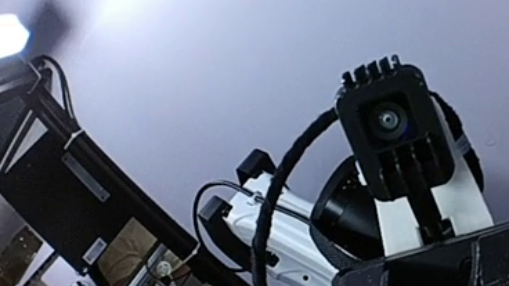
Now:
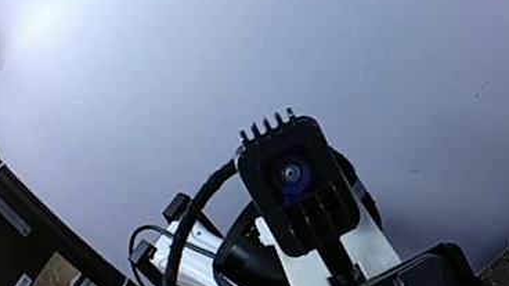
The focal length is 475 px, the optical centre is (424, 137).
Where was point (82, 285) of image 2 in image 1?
[156, 250]
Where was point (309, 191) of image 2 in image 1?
moved
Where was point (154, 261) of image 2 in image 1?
[228, 220]
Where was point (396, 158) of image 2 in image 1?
[471, 130]
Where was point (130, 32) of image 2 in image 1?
[207, 4]
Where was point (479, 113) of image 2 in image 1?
out of view
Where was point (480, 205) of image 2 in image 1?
out of view
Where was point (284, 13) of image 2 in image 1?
out of view
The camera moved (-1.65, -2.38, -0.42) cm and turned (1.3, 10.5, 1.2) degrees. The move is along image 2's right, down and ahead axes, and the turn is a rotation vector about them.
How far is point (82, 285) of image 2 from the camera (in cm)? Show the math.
Match in image 1: (156, 250)
Lens distortion: too large to triangulate
Depth ≈ 66.2 cm
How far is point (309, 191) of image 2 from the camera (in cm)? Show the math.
Match in image 1: it moved, so can't triangulate
Depth ≈ 17.5 cm
